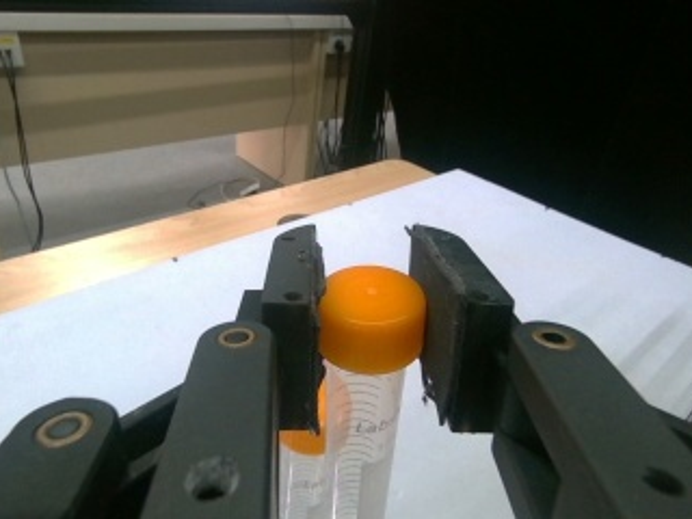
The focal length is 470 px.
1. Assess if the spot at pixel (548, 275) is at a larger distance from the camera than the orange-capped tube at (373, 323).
yep
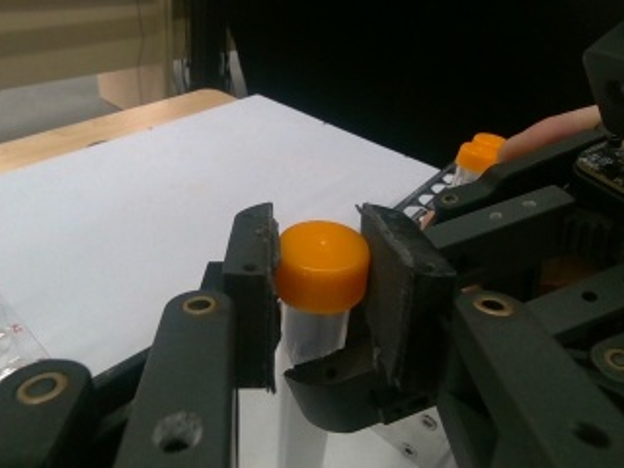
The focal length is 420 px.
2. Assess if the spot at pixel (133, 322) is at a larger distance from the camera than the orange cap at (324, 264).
yep
